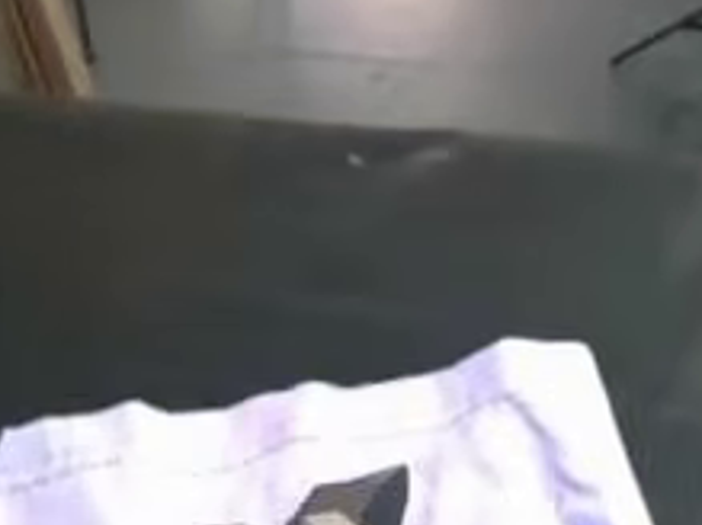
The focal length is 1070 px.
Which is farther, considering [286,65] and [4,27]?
[286,65]

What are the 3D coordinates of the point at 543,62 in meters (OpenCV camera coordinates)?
(0.427, -0.444, 2.314)

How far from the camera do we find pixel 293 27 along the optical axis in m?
2.69

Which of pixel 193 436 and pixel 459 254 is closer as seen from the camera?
pixel 193 436

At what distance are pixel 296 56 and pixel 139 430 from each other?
232.2cm

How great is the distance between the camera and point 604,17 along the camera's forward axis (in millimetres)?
2485

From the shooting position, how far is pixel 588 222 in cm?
33.2

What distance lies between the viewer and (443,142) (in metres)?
0.39

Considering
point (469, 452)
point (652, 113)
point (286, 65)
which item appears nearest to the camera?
point (469, 452)

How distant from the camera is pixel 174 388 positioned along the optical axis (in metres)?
0.30

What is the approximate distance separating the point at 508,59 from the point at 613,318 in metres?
2.14

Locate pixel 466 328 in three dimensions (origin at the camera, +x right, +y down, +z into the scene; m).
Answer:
(0.033, 0.018, 0.299)

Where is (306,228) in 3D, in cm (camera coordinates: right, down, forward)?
(-1.3, -1.1, 35.4)

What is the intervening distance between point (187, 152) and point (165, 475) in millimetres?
163

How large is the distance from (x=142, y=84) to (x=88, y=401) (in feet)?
7.53

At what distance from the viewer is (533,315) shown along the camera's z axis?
30.0 centimetres

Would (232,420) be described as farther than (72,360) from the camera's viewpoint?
No

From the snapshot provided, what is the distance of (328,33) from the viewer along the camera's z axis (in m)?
2.62

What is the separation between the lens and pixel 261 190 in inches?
14.86

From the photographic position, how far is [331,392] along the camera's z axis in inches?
10.84

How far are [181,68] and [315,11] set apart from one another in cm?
40.0

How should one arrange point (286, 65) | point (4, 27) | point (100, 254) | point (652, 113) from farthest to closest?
point (286, 65), point (652, 113), point (4, 27), point (100, 254)

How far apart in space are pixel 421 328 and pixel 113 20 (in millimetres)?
2695
